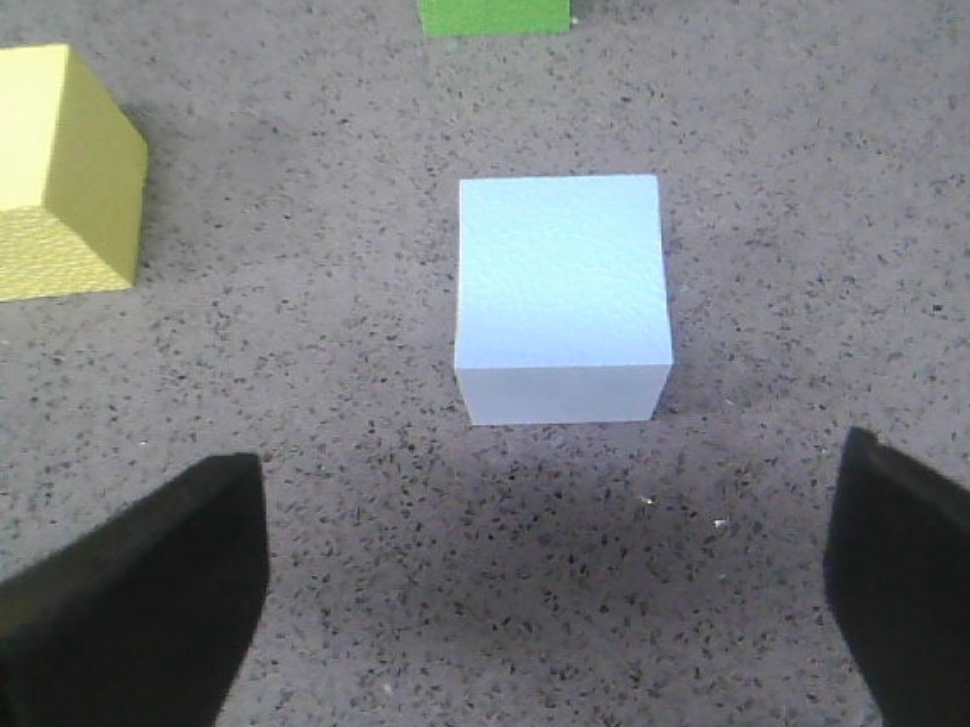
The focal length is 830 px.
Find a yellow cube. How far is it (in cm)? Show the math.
Location: (73, 155)
Endpoints: (73, 51), (73, 292)
Span in the image = 292 - 51 = 241 px
Actual span ~ 8.3 cm
Depth = focal length * actual span / span in the image = 830 * 8.3 / 241 = 28.6 cm
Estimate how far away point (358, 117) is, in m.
0.33
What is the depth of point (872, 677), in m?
0.09
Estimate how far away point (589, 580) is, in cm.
26.1
